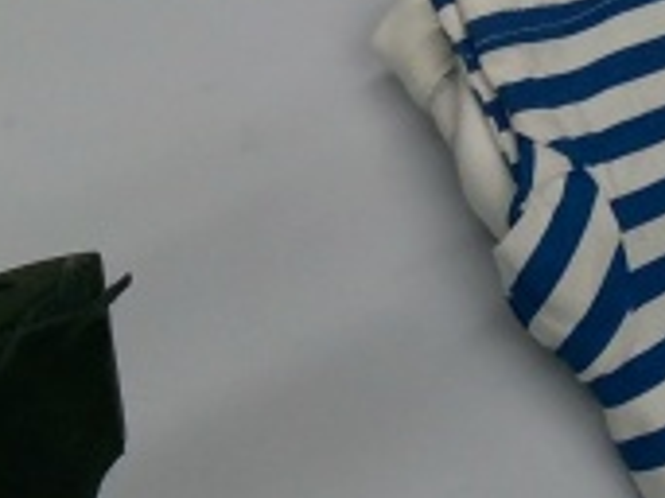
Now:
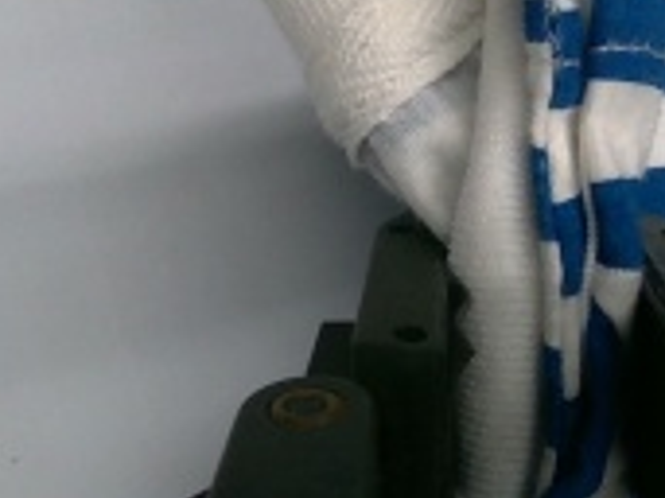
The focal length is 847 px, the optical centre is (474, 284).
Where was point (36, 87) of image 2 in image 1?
[306, 125]
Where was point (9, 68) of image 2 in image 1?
[293, 120]
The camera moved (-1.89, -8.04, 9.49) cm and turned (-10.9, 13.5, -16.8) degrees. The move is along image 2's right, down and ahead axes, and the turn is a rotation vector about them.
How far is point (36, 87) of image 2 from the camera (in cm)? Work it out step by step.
Match in image 1: (306, 125)
Lens distortion: small
Without the rotation = (306, 125) rotated by (10.9, -13.5, 16.8) degrees = (157, -149)
Shift in y = -149 - 87 = -236 px
Pixels from centre = -149 - 284 = -433 px
Depth = (focal length · move down - pixels from centre · move ahead) / shift = (847 · (-8.04) - (-433) · 9.49) / (-236) = (-6809.88 - (-4109.17)) / (-236) = -2700.71 / (-236) = 11.4 cm
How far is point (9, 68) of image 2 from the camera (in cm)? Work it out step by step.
Match in image 1: (293, 120)
Lens distortion: small
Without the rotation = (293, 120) rotated by (10.9, -13.5, 16.8) degrees = (143, -160)
Shift in y = -160 - 68 = -228 px
Pixels from centre = -160 - 284 = -444 px
Depth = (focal length · move down - pixels from centre · move ahead) / shift = (847 · (-8.04) - (-444) · 9.49) / (-228) = (-6809.88 - (-4213.56)) / (-228) = -2596.32 / (-228) = 11.4 cm
